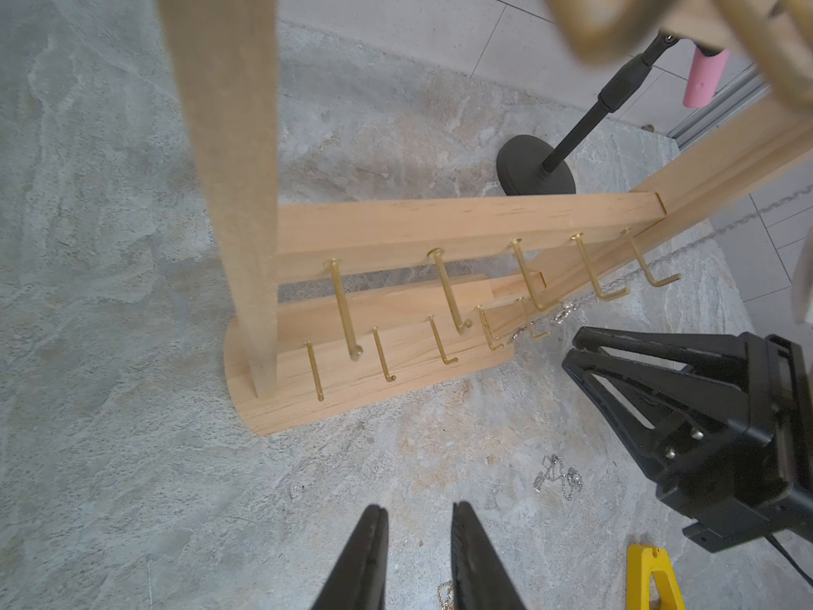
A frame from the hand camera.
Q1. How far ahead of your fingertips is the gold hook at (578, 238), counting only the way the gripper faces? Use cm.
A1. 9.7 centimetres.

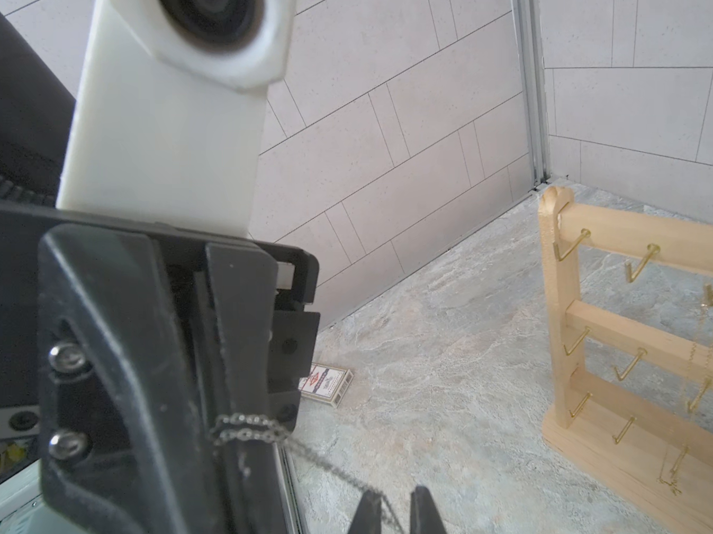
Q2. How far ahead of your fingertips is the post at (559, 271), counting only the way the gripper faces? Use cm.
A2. 19.7 centimetres.

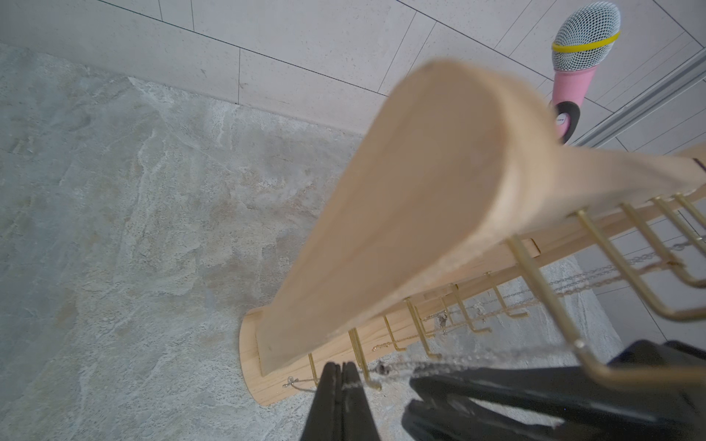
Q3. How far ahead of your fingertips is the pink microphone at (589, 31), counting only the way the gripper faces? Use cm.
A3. 23.1 centimetres.

